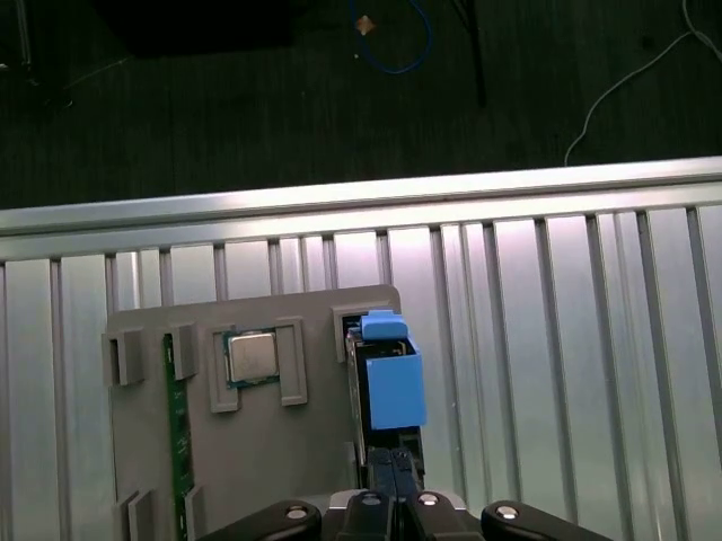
1. What's the distance to the green memory strip from the camera position (inches)?
About 11.1 inches.
2. Give a pixel on the square silver processor chip, and its distance along the optical axis in inches.
254,354, 11.9 inches
3. Camera-wise, the spot at 14,316 or the spot at 160,192, which is closer?
The spot at 14,316.
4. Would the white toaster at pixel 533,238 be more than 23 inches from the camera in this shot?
White toaster not found.
5. At which pixel can you see the tray, and how far away, in inches?
282,450, 12.1 inches
